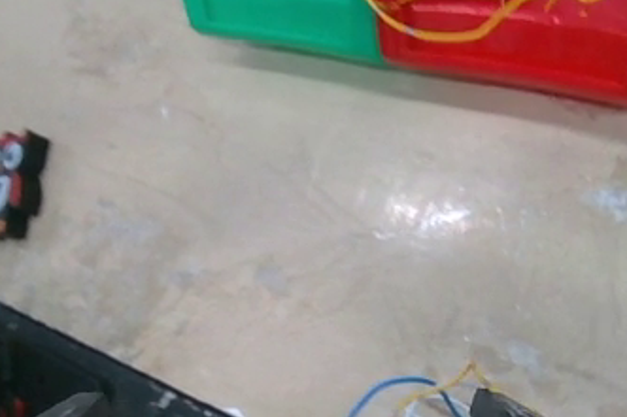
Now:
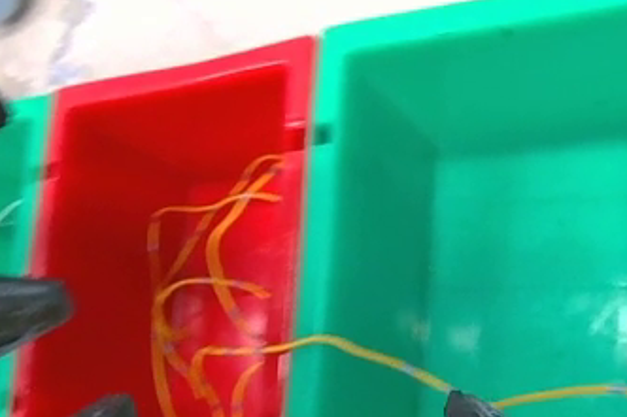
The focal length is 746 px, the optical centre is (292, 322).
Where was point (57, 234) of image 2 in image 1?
out of view
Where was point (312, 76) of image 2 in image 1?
out of view
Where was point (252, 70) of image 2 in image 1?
out of view
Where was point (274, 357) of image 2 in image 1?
out of view
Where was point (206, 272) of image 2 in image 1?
out of view
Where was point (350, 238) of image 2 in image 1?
out of view
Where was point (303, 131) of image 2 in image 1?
out of view
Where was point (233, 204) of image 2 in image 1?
out of view
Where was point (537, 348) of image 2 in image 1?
out of view
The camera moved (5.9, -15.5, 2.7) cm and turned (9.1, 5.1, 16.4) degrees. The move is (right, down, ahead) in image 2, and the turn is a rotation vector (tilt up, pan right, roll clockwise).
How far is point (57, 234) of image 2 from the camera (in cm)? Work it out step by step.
Same point in image 1: out of view, so can't triangulate
Depth ~ 28.1 cm
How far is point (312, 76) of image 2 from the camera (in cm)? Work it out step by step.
Same point in image 1: out of view, so can't triangulate
Depth ~ 22.7 cm
